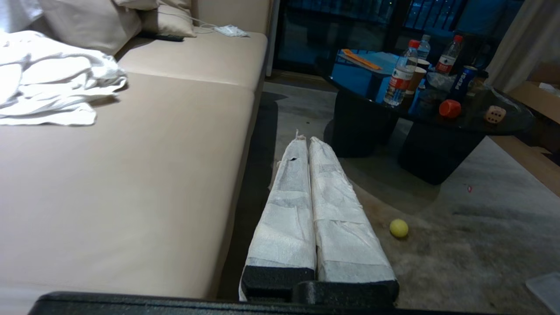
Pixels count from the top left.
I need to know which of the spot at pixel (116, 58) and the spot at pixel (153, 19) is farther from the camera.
the spot at pixel (153, 19)
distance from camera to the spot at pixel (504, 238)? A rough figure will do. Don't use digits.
one hundred sixteen centimetres
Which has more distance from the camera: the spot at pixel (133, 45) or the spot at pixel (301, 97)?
the spot at pixel (301, 97)
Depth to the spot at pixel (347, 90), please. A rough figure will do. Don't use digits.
one hundred six centimetres
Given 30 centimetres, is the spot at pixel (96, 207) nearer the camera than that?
no
